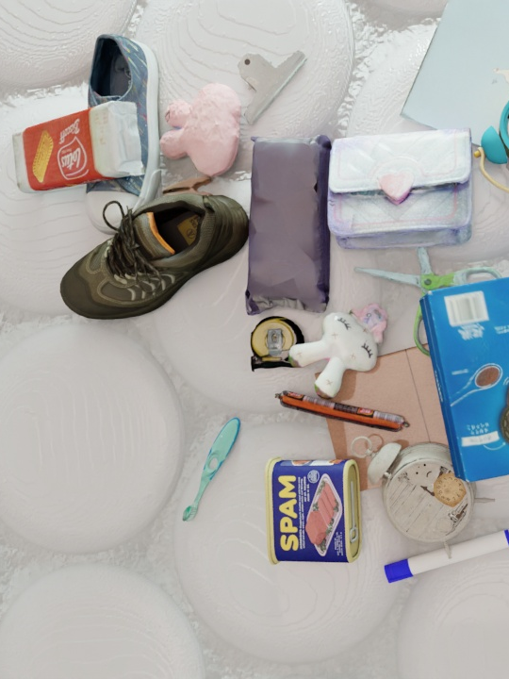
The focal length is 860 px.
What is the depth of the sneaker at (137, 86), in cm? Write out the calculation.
Opposite edges: (115, 35), (111, 233)
Real size across the line of sight ≈ 23.1 cm
Size in the image = √((115 - 111)² + (233 - 35)²) = 198 px
Distance from the camera = focal length × real size / size in the image = 860 × 23.1 / 198 = 100.3 cm
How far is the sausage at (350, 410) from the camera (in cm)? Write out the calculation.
Opposite edges: (275, 396), (408, 425)
Real size across the line of sight ≈ 15.2 cm
Size in the image = √((408 - 275)² + (425 - 396)²) = 136 px
Distance from the camera = focal length × real size / size in the image = 860 × 15.2 / 136 = 96.1 cm
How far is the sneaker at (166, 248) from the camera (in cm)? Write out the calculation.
Opposite edges: (72, 311), (233, 199)
Real size across the line of sight ≈ 21.8 cm
Size in the image = √((233 - 72)² + (311 - 199)²) = 196 px
Distance from the camera = focal length × real size / size in the image = 860 × 21.8 / 196 = 95.7 cm
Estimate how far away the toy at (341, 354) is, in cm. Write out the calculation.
Opposite edges: (298, 367), (373, 303)
Real size across the line of sight ≈ 10.9 cm
Size in the image = √((373 - 298)² + (367 - 303)²) = 99 px
Distance from the camera = focal length × real size / size in the image = 860 × 10.9 / 99 = 94.7 cm
